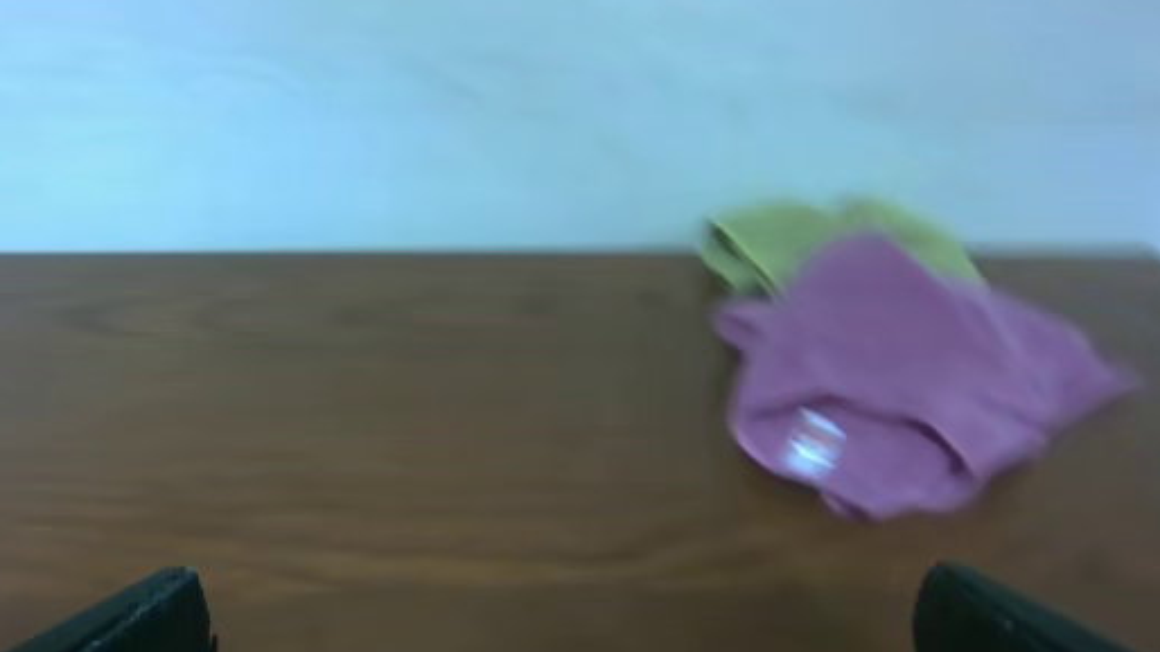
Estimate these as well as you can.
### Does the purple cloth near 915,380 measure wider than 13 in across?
no

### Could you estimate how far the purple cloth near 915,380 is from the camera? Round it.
38 cm

